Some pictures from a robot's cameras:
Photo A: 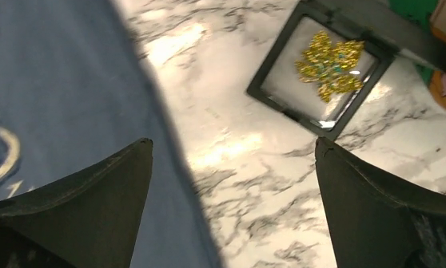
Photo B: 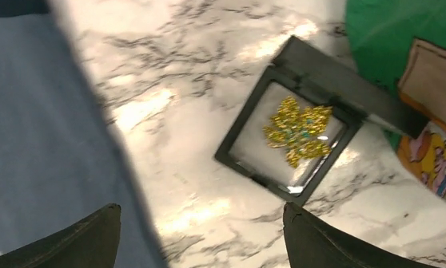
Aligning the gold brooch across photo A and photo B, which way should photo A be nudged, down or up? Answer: Down.
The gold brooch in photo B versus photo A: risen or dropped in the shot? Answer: Dropped.
